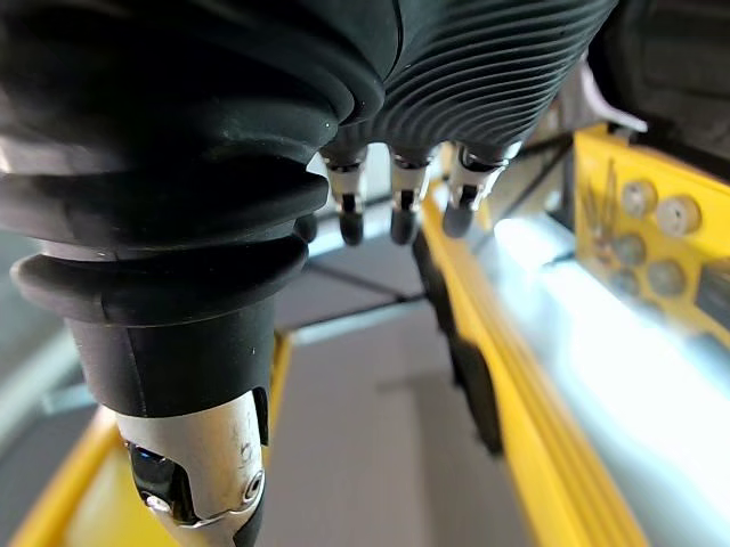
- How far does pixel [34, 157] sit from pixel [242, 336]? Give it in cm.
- Straight line: 4.8 cm.
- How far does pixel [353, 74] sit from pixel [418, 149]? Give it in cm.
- Straight line: 8.2 cm.
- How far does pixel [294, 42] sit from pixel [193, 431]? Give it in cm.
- Straight line: 8.2 cm.
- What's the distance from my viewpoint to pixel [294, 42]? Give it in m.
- 0.052 m from the camera.
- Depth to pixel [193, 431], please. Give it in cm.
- About 8.1 cm from the camera.
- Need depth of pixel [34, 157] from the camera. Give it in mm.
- Estimated at 50 mm.
